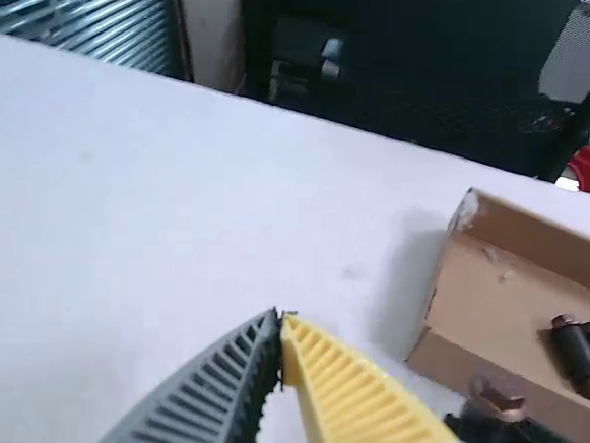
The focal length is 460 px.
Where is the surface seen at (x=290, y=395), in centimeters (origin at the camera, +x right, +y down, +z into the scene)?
(-0.2, 9.4, 24.7)

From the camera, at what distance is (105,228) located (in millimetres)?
310

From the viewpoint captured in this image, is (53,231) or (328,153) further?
(328,153)

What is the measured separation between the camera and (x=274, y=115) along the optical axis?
0.445 metres

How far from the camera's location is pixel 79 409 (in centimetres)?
22.0

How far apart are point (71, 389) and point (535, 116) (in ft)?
2.133

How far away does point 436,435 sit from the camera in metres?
0.083

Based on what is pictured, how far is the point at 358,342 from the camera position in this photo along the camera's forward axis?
281 millimetres

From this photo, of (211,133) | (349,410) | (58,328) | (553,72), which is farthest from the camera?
(553,72)

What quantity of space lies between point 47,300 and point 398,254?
0.231 m

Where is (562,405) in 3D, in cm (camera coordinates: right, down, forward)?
(13.7, 9.4, 23.0)

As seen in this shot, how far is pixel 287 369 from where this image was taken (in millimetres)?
117

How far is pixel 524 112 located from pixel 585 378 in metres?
0.475

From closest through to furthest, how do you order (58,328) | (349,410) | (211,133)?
1. (349,410)
2. (58,328)
3. (211,133)

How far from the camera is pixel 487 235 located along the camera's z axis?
33.8 centimetres

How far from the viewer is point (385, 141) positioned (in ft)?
1.466

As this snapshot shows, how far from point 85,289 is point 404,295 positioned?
20.3 centimetres

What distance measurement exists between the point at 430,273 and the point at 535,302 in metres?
0.073

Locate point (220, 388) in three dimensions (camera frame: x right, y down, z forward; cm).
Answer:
(-1.5, 3.4, 9.4)

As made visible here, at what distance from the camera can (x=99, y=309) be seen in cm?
26.4

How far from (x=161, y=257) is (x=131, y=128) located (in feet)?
0.486

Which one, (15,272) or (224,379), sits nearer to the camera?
(224,379)

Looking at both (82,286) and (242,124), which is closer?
(82,286)
